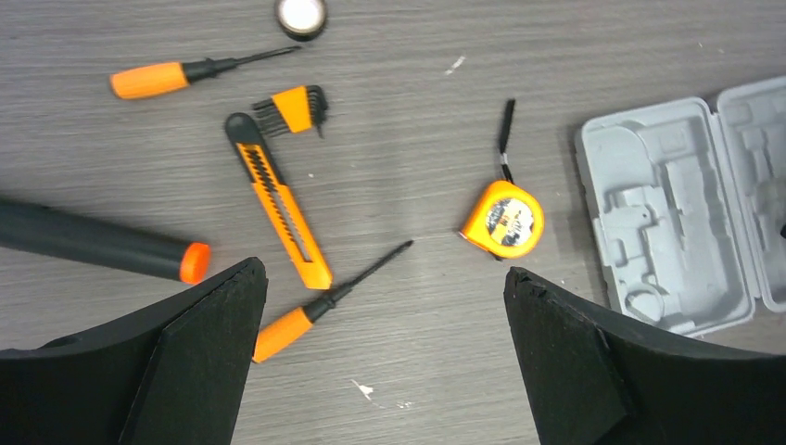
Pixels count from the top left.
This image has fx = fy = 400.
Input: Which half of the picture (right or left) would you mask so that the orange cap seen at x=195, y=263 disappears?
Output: left
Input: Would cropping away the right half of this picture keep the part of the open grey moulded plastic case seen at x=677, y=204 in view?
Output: no
